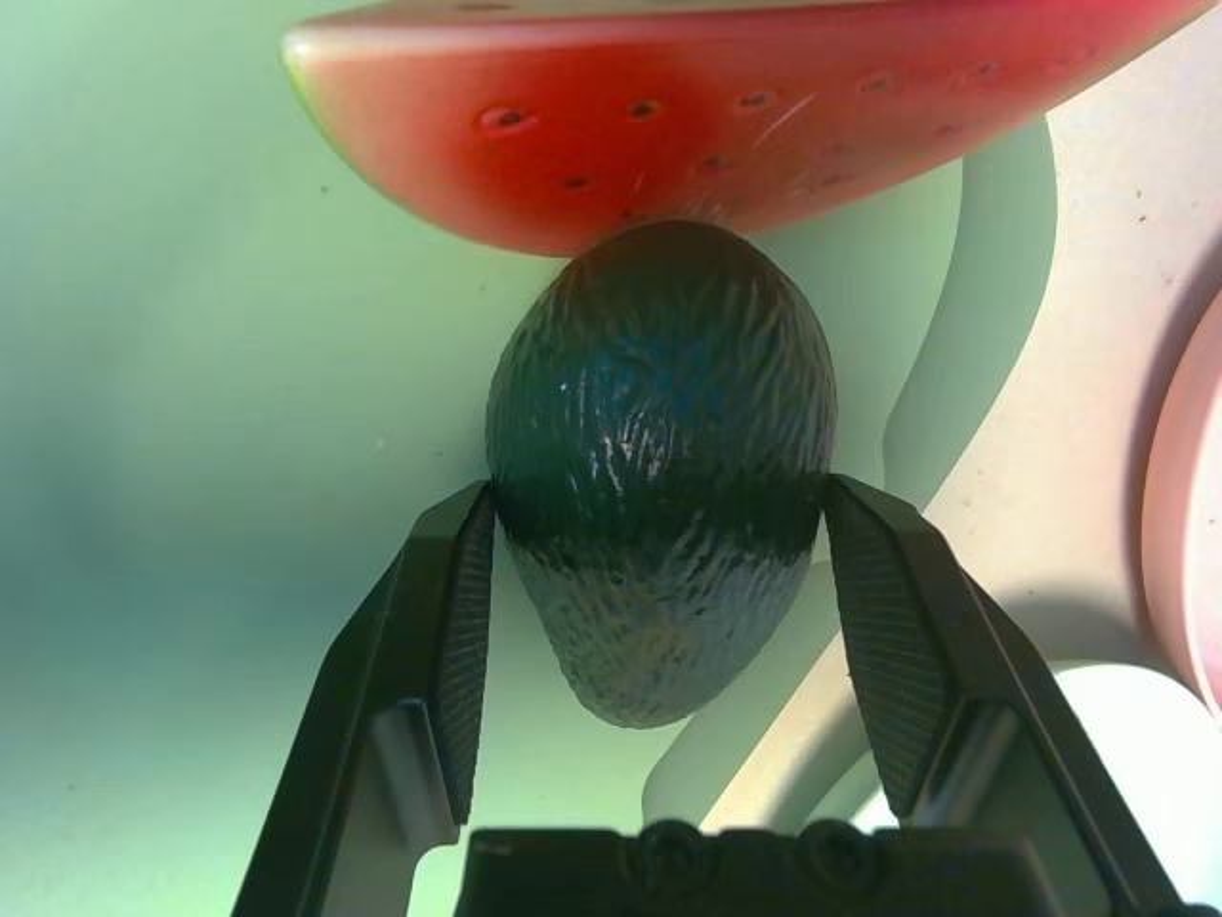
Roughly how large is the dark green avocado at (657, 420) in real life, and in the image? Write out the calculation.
Actual span ≈ 7.0 cm
Endpoints: (590, 251), (751, 655)
Apparent span = √((751 - 590)² + (655 - 251)²) = 435 px
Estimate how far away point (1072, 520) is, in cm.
19.8
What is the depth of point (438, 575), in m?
0.095
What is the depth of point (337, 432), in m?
0.134
